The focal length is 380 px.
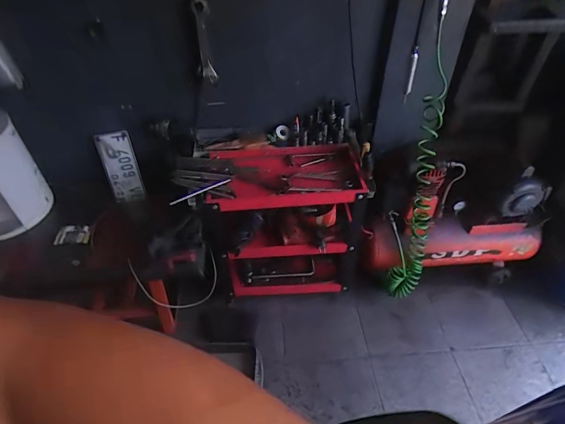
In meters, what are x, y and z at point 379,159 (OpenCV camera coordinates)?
(0.318, -0.174, 1.251)

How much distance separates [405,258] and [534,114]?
746 millimetres

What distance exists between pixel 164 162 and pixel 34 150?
19.08 inches

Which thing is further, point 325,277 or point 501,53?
point 325,277

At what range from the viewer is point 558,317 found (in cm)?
140.0

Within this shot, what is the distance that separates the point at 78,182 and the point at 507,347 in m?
1.693

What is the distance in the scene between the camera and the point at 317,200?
1173 mm

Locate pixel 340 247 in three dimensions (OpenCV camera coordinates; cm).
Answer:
(19.9, 12.1, 130.6)

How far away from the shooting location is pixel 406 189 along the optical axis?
127.1 centimetres

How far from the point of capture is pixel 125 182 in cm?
144.0

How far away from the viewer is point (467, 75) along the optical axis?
123.2 cm

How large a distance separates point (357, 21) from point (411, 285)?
920 millimetres

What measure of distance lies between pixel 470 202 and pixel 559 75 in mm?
533

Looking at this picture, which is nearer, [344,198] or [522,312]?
[344,198]

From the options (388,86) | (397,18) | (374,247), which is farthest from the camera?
(374,247)

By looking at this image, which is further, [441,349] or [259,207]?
[441,349]

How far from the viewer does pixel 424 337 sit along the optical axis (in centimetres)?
135.9

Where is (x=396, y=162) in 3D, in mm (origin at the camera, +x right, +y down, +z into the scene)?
(373, -163, 1249)

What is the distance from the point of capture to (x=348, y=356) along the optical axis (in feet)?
4.515

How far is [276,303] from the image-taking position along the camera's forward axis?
1461mm

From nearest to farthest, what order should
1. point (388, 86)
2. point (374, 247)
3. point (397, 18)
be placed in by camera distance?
point (397, 18) → point (388, 86) → point (374, 247)

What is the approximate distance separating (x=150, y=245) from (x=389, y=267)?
0.827m

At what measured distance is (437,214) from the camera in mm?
1388
